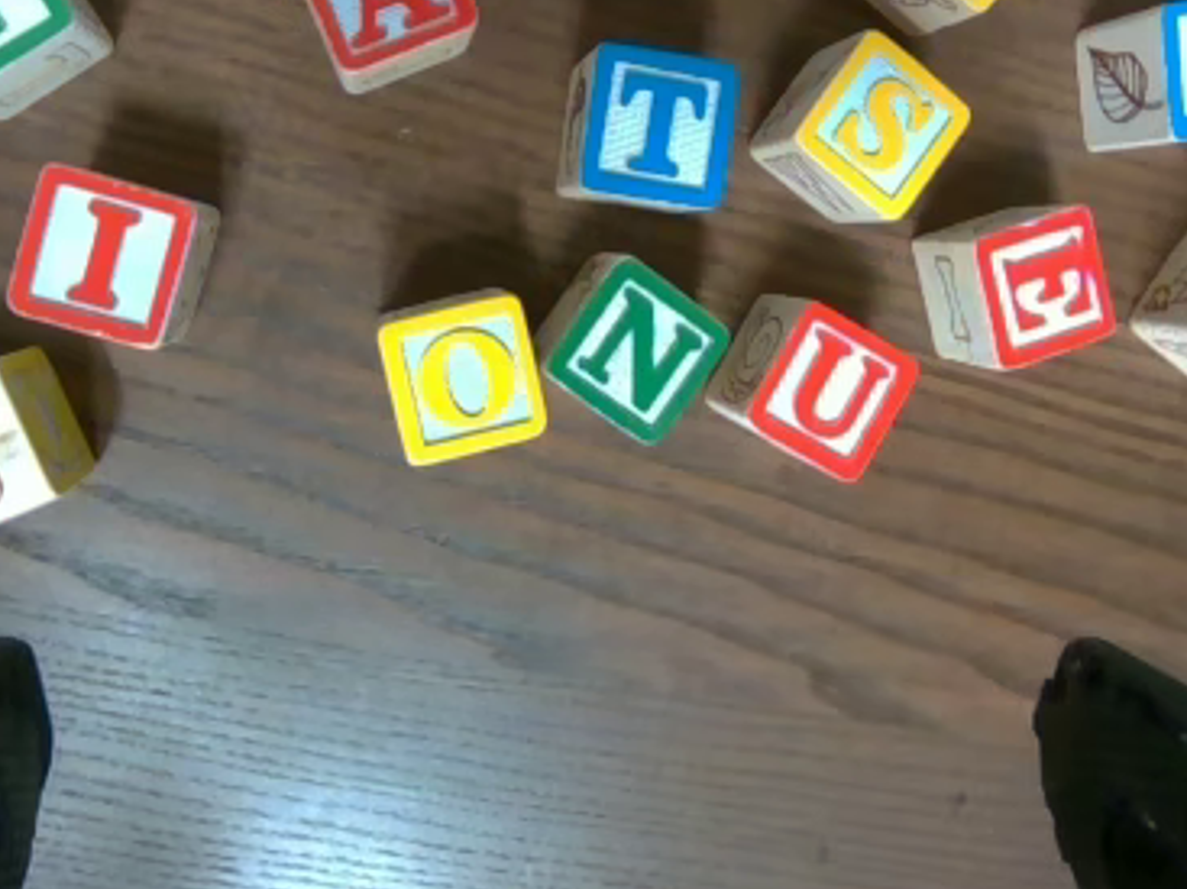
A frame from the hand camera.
Which lateral direction should the yellow cube near 855,140 be displaced in so that it is horizontally centred in the frame, the camera remaining stationary?
left
Compared with the yellow-faced cube near 457,344, is the yellow cube near 855,140 further right or left in the photo?
right
Is the yellow-faced cube near 457,344 less than 6 cm in width? Reply YES or NO.
YES
Toward the yellow cube near 855,140, does the yellow-faced cube near 457,344 need to move up or down in the image?
up
